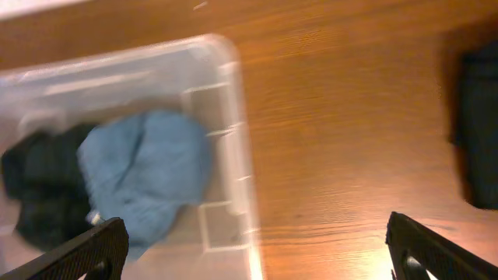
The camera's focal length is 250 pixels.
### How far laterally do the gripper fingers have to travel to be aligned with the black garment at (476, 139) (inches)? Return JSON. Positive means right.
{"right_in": 11.6}

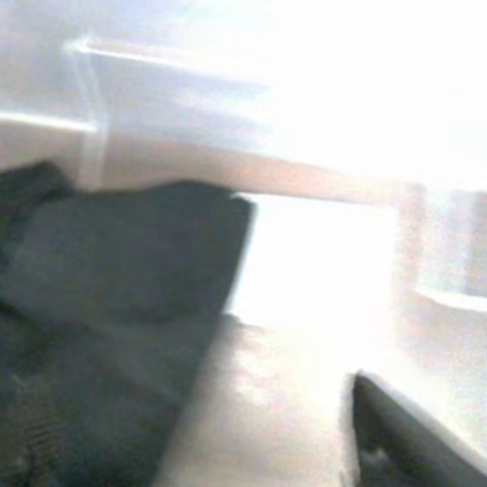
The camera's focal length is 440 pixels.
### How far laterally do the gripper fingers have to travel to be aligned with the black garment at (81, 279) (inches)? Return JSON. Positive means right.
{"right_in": -2.0}

